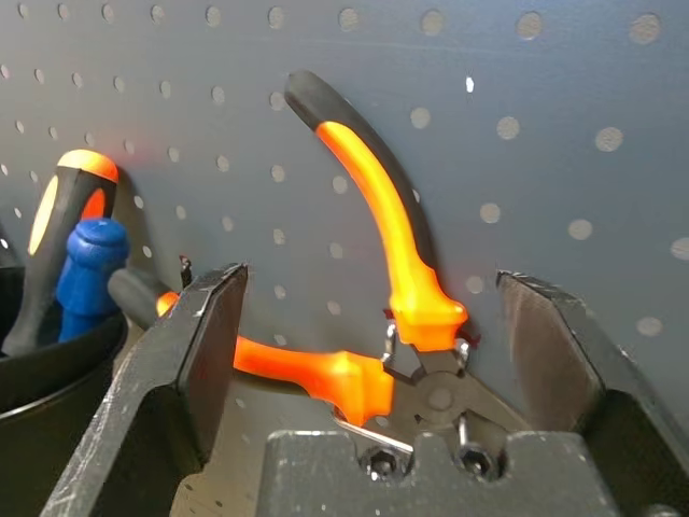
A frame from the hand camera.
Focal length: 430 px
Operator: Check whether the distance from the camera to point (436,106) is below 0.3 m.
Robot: Yes
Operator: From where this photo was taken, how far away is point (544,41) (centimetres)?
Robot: Around 10.7 cm
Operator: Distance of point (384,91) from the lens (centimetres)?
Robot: Around 12.9 cm
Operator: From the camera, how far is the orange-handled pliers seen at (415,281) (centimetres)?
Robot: Around 13.4 cm
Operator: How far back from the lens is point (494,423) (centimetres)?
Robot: Around 14.3 cm
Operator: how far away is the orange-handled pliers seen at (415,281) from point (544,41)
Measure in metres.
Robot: Around 0.073 m
